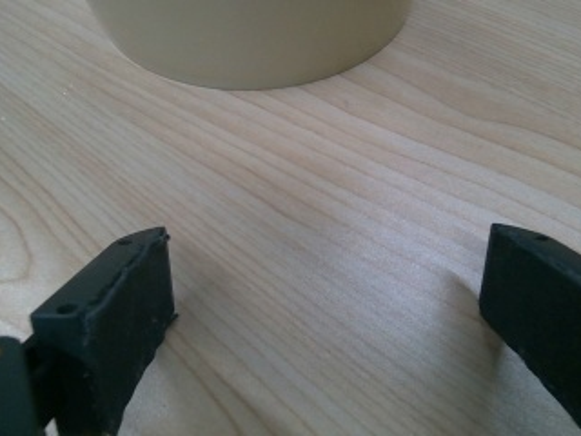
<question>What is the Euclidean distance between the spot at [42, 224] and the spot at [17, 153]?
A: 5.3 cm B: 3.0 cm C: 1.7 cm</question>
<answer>B</answer>
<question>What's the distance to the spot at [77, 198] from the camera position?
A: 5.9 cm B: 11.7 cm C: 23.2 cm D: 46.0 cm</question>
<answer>B</answer>
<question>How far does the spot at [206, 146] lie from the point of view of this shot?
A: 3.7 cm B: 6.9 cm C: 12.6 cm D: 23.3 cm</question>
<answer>C</answer>
